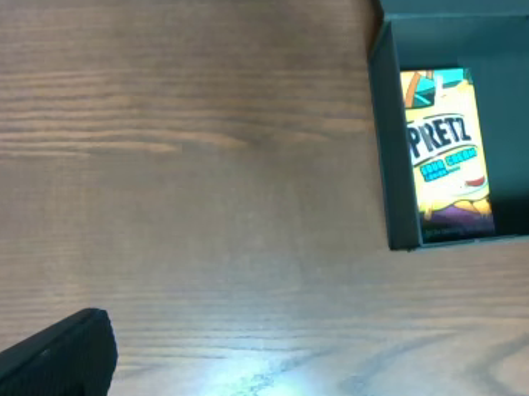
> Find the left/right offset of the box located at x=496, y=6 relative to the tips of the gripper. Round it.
14 cm to the right.
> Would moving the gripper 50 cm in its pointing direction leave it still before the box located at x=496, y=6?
No.
